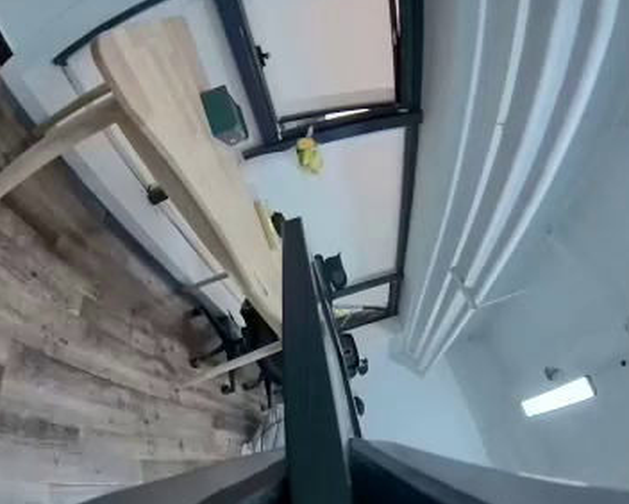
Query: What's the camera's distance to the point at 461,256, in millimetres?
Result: 1916 millimetres
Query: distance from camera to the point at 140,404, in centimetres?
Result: 94.2 centimetres
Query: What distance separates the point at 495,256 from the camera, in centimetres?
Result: 148.2 centimetres
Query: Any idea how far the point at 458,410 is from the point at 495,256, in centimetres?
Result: 287.4 centimetres
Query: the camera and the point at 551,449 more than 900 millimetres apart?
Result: yep
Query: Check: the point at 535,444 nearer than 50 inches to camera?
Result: nope
